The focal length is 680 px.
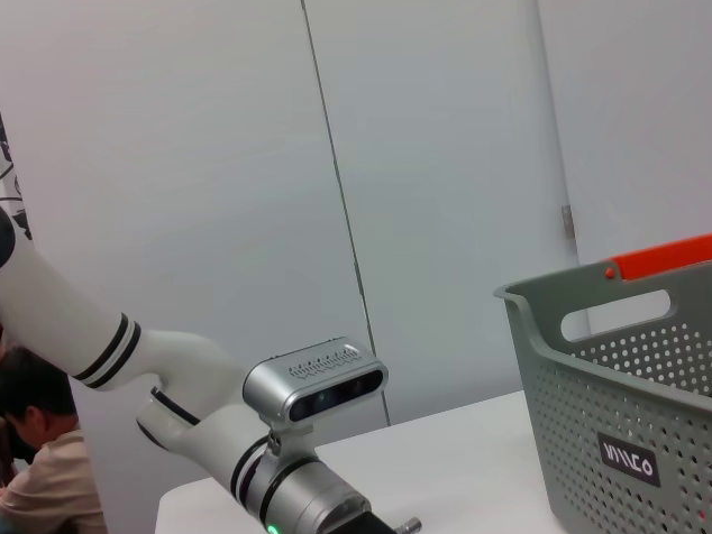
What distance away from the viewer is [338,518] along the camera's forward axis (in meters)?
0.472

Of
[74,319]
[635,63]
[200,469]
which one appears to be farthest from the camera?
[200,469]

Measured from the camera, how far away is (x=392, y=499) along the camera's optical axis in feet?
2.156

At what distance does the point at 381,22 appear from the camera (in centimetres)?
88.5

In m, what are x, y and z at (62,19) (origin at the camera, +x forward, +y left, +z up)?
(0.844, 0.358, 0.302)

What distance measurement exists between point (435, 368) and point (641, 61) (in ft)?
1.511

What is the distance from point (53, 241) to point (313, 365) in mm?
523

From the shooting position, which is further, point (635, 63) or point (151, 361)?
point (635, 63)

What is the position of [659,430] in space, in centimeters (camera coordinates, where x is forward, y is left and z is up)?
(38.5, -17.1, -9.2)

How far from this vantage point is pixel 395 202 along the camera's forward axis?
0.913 meters

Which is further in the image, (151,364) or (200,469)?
(200,469)

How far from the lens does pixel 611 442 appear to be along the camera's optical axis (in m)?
0.434

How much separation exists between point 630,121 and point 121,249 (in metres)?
0.636

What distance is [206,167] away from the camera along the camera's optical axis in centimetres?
88.1

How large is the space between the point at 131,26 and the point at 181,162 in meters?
0.173

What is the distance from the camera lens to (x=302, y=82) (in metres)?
0.883

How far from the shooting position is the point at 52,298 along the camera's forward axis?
1.630 feet

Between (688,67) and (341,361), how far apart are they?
0.476m

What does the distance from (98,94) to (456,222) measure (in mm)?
486

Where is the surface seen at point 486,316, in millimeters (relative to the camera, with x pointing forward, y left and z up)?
(941, -181, -69)

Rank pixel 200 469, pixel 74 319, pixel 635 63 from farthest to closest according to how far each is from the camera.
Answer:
pixel 200 469
pixel 635 63
pixel 74 319

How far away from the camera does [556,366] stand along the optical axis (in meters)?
0.483

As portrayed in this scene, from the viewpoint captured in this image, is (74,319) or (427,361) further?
(427,361)
